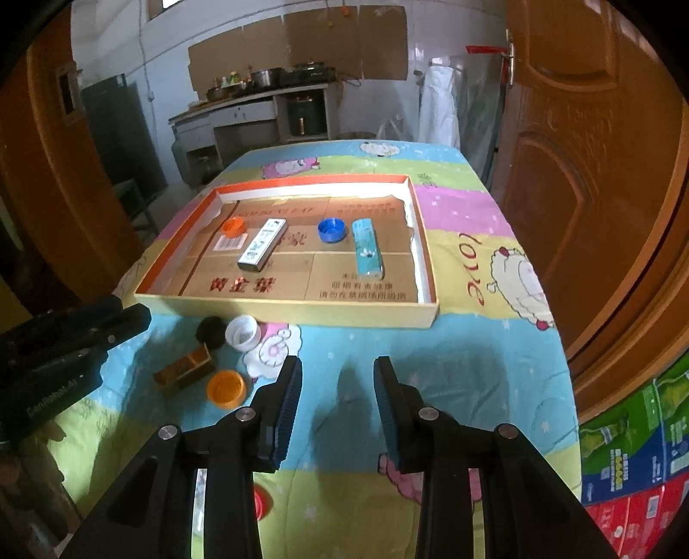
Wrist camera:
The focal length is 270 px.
Prompt: Measure the straight-line distance from the point at (489, 408) to the bench at (465, 344). Answer in a sentence.
Response: The actual distance between the point at (489, 408) and the bench at (465, 344) is close to 57 millimeters.

Prompt: Measure the straight-line distance from the point at (372, 346) to the point at (311, 284). Answer in a sentence.
Response: The actual distance between the point at (372, 346) and the point at (311, 284) is close to 86 millimeters.

Prompt: Measure the straight-line distance from the point at (422, 265) to the point at (251, 121). Answer in a sentence.
Response: The actual distance between the point at (422, 265) and the point at (251, 121) is close to 1721 millimeters.

